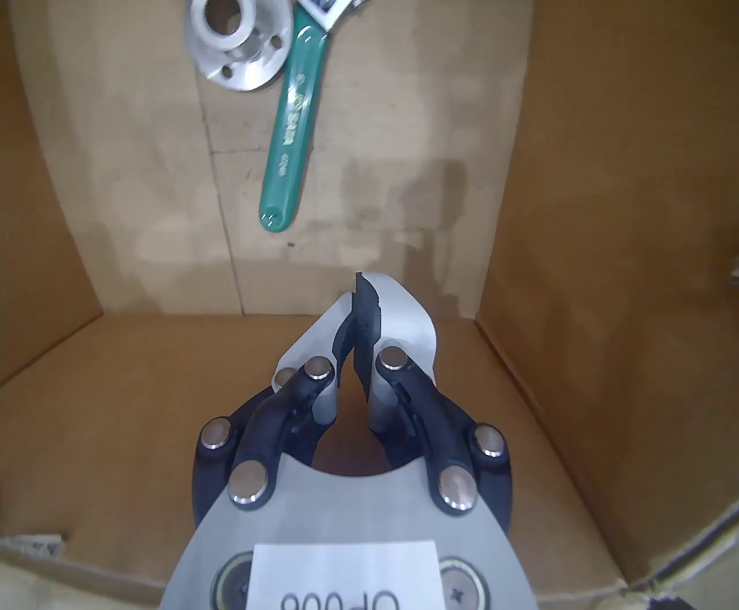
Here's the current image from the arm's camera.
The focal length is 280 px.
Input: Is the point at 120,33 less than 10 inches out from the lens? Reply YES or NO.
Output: YES
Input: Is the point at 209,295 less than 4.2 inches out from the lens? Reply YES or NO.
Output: NO
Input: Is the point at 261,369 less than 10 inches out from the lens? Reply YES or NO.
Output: YES
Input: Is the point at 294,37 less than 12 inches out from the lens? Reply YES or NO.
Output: YES
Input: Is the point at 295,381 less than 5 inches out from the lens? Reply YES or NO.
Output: YES
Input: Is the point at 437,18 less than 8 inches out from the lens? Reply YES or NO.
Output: YES
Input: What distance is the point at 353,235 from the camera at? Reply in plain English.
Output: 6.9 inches.
